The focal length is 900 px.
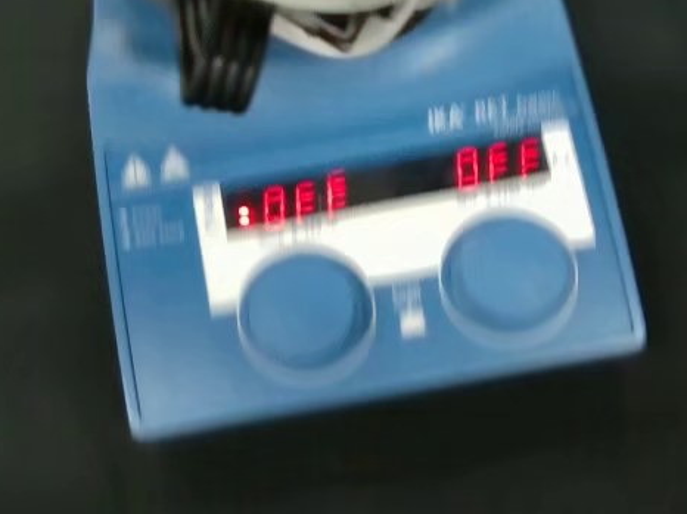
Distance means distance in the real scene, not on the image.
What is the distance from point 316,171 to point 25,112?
142 millimetres

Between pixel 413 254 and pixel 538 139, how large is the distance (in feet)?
0.186

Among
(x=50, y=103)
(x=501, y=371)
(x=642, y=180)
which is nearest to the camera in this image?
(x=501, y=371)

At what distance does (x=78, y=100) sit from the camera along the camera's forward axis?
14.43 inches

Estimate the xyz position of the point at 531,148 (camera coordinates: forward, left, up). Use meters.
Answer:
(0.289, -0.060, 0.035)

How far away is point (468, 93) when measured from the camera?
0.299 metres

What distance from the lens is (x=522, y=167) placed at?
28.7cm

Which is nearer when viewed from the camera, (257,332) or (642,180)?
(257,332)

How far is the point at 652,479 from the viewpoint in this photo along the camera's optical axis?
26.5cm

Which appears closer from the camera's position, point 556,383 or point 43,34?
point 556,383

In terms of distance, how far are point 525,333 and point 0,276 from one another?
185 millimetres

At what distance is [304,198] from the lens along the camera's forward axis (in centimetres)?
29.0

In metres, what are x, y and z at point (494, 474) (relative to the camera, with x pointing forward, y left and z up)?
(0.270, -0.046, -0.066)

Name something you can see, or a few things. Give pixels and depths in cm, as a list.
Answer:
- heater (369, 279): 27.7 cm

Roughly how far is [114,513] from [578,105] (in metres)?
0.195

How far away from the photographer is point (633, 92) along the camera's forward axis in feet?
1.128

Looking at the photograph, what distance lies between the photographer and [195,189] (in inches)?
11.62

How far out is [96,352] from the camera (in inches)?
11.99
